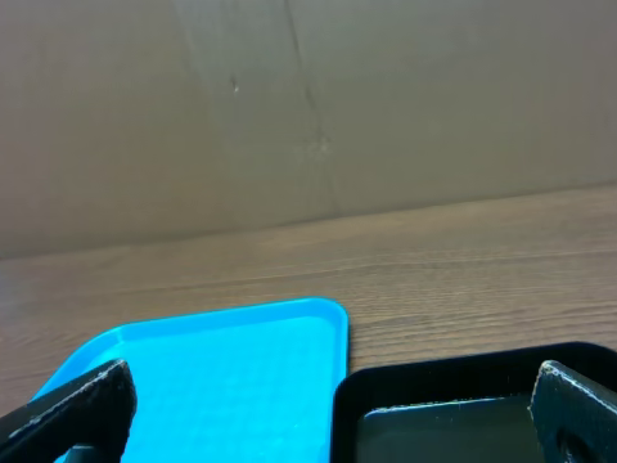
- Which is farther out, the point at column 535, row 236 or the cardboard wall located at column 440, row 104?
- the cardboard wall located at column 440, row 104
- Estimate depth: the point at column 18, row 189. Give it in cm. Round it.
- roughly 79 centimeters
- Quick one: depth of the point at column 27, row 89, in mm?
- roughly 680 millimeters
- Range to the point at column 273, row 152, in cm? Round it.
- roughly 64 centimeters
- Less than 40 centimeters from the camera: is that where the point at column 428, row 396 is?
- yes
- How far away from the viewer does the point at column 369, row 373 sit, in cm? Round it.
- roughly 30 centimeters
